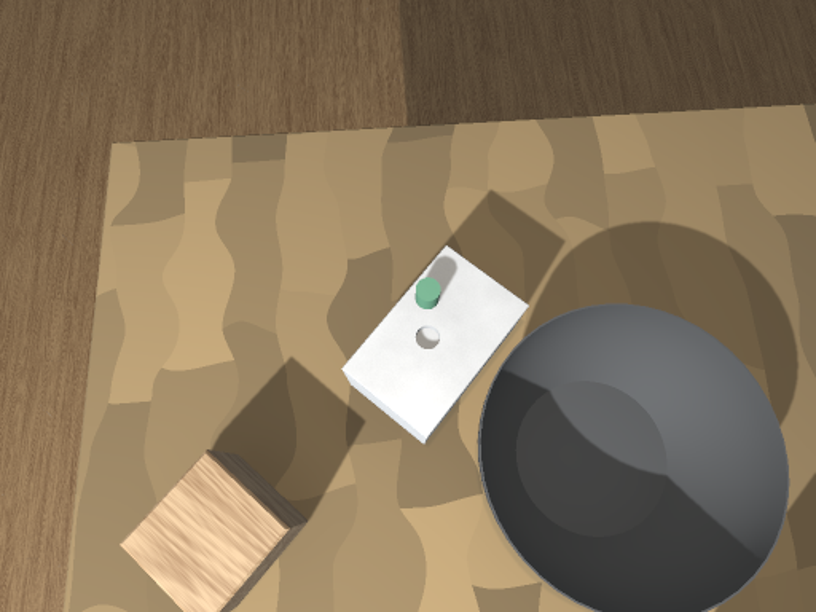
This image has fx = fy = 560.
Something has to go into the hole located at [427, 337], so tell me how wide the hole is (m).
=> 0.014 meters
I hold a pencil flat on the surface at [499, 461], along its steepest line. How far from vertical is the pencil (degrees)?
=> 34°
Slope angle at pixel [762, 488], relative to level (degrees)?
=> 78°
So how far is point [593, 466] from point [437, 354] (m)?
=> 0.131 meters
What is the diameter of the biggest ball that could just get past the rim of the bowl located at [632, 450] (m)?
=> 0.159 meters
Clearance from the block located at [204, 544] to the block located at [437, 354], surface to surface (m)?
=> 0.081 meters
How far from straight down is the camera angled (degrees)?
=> 17°
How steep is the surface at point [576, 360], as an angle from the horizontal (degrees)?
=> 54°
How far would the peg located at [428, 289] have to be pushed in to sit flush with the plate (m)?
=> 0.016 meters
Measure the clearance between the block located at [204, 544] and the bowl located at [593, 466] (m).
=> 0.104 meters
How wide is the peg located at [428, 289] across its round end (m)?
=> 0.014 meters
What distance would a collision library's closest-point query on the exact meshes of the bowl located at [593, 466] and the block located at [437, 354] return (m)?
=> 0.009 meters
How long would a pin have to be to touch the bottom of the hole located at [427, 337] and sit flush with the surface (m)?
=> 0.006 meters
